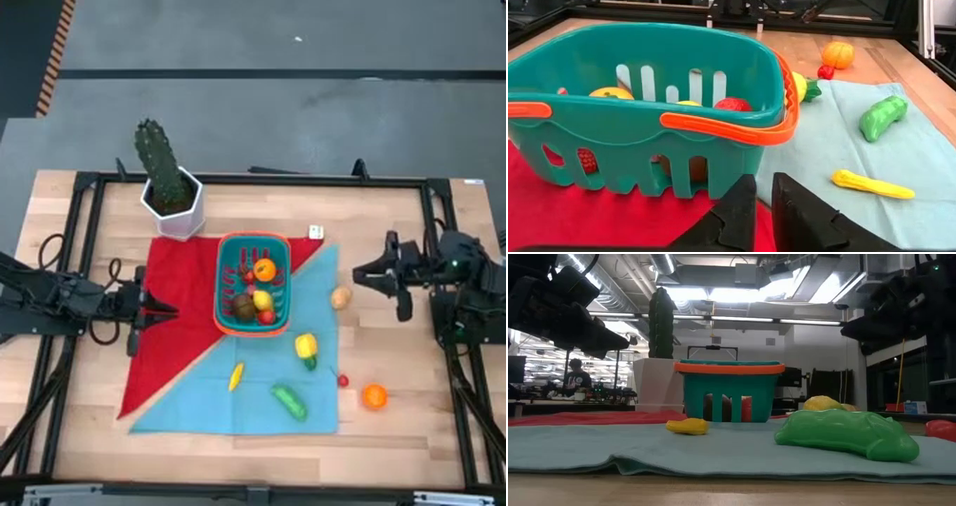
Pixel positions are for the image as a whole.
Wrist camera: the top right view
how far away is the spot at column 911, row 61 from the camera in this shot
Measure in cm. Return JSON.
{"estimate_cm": 57.2}
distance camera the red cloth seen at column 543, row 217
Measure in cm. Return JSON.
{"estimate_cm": 23.3}
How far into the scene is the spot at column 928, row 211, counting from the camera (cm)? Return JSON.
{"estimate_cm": 25.4}
